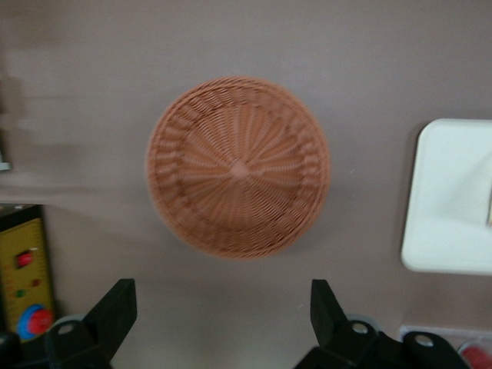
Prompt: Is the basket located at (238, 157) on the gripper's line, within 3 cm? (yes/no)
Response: No

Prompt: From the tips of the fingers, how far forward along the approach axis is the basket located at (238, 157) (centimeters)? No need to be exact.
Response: About 36 cm

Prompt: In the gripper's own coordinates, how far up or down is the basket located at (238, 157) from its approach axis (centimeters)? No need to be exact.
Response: Up by 5 cm

